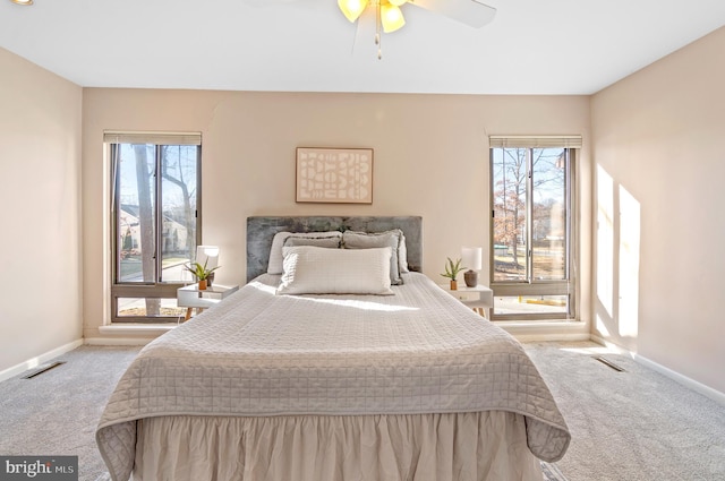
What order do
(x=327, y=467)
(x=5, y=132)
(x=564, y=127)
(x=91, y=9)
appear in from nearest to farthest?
(x=327, y=467), (x=91, y=9), (x=5, y=132), (x=564, y=127)

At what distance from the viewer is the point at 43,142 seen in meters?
3.26

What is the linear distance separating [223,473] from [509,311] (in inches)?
132

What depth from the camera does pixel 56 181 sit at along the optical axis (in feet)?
11.1

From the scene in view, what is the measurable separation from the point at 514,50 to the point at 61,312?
451 cm

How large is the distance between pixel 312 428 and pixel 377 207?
267 centimetres

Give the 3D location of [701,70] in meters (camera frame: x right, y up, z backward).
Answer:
(2.44, 1.22, -2.70)

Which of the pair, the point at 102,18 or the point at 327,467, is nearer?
the point at 327,467

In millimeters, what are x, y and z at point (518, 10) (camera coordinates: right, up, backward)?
(976, 1441, -2350)

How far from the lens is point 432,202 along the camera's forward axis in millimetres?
3814

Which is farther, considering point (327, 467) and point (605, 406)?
point (605, 406)

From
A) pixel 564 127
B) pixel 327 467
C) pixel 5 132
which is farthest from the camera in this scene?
pixel 564 127

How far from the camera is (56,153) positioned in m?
3.39

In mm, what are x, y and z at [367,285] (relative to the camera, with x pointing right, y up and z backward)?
(36, -316, -2619)

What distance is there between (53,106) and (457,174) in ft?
12.4

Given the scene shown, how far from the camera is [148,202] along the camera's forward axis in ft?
12.5

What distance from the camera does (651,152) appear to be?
312 centimetres

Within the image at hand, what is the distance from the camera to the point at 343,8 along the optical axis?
187cm

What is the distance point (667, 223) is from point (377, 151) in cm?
253

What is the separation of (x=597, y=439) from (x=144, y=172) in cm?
432

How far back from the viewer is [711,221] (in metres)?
2.63

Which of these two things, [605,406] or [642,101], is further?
[642,101]

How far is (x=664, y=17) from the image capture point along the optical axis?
244 cm
